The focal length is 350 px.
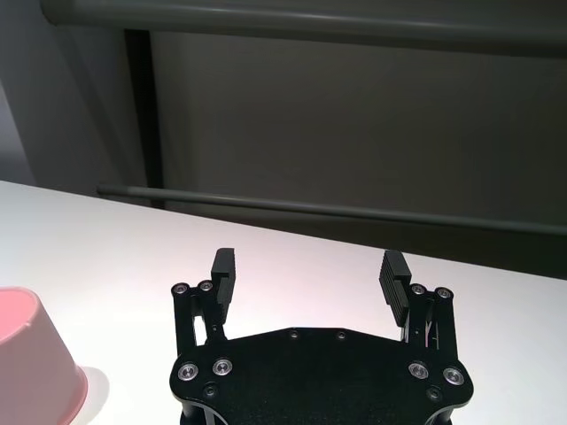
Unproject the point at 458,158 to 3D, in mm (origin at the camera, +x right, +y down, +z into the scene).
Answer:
(411, -137, 825)

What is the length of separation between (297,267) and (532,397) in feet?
0.738

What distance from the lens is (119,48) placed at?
30.57 inches

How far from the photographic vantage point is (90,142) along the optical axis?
0.713m

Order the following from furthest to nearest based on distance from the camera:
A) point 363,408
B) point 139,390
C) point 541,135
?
point 541,135, point 139,390, point 363,408

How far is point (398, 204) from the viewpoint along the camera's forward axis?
2.971ft

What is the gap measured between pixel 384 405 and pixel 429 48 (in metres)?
0.593

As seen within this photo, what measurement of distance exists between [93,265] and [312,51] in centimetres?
61.4

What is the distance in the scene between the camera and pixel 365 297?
0.346m

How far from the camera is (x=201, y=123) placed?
2.810ft

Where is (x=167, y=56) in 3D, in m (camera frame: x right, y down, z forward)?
(-0.271, -0.370, 0.800)

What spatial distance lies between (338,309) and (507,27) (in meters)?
0.505

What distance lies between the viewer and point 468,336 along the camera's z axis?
310 millimetres

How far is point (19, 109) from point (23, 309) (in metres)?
0.473

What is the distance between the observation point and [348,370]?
10.5 cm

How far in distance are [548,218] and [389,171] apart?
42.5 centimetres

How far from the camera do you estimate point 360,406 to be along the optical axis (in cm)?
9.6

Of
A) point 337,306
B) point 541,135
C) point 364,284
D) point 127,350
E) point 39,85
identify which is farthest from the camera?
point 541,135

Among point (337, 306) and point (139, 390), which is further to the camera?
point (337, 306)

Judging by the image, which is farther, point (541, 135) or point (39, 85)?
point (541, 135)

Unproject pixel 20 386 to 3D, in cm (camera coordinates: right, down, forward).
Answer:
(-15.8, 10.1, 20.6)

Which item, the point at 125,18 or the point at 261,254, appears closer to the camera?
the point at 261,254

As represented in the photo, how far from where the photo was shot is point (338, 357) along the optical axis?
4.29 inches
